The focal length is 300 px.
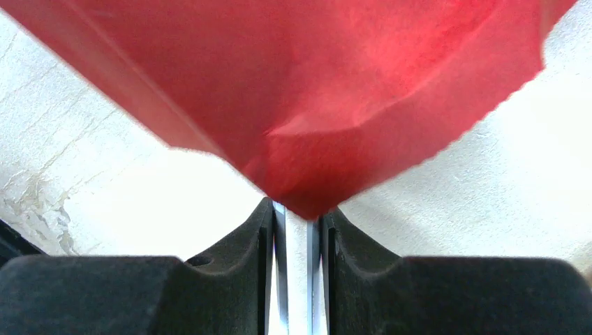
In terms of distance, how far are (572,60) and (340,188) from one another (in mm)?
125

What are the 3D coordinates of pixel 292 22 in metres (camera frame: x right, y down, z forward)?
(-0.005, -0.074, 0.149)

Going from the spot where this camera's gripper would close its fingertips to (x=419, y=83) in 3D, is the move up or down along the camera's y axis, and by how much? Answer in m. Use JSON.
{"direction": "up", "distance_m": 0.059}

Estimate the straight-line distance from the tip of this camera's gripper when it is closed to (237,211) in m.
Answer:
0.05

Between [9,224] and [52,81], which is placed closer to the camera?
[52,81]

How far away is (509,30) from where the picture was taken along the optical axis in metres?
0.14

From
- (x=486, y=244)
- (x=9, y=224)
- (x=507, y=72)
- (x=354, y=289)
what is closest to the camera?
(x=354, y=289)

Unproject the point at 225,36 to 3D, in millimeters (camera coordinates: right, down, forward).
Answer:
(-38, -68, 151)

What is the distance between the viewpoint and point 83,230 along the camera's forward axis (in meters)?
0.20

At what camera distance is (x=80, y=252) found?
20.5cm

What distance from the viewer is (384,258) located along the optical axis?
76 millimetres

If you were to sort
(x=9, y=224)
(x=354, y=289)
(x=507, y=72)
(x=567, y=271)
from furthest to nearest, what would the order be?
1. (x=9, y=224)
2. (x=507, y=72)
3. (x=354, y=289)
4. (x=567, y=271)

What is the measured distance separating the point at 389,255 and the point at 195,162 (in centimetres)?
13.3

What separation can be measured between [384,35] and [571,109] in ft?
0.32

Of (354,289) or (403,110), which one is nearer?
(354,289)

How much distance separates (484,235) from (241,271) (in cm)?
15.2

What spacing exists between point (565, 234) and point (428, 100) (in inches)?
4.11

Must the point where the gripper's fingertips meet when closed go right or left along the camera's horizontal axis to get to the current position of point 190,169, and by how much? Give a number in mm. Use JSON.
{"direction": "left", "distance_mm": 64}

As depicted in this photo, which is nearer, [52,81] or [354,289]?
[354,289]

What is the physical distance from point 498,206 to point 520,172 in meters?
0.02

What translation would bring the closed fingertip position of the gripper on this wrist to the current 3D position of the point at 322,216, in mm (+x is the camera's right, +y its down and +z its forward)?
(11, 3, -20)

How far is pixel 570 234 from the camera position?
157 mm

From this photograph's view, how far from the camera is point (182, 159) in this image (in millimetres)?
179

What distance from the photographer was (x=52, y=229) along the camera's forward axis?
0.668 ft

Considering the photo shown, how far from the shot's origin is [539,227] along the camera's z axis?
158 millimetres

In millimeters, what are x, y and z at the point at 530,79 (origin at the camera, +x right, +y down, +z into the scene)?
(110, -44, 143)

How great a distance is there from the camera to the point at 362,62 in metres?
0.15
